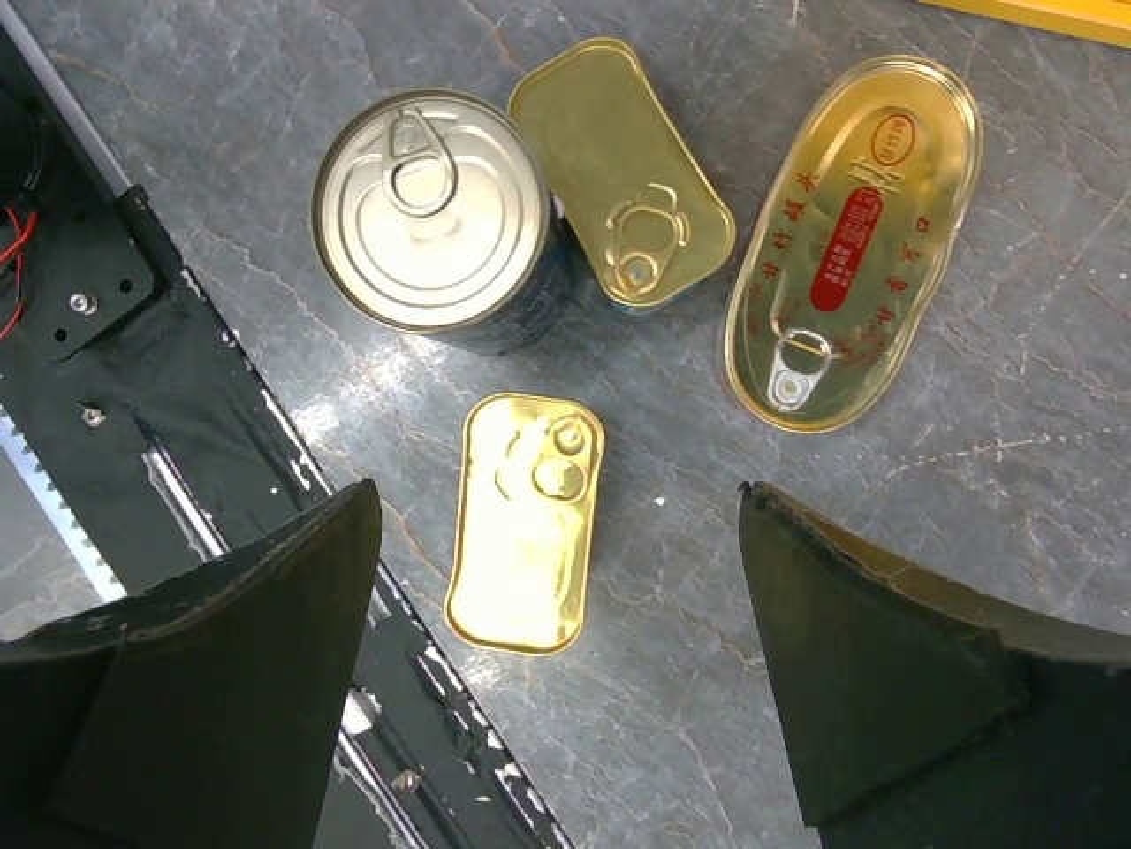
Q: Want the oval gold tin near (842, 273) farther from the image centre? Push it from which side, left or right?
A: Left
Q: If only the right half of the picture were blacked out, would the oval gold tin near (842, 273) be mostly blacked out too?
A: Yes
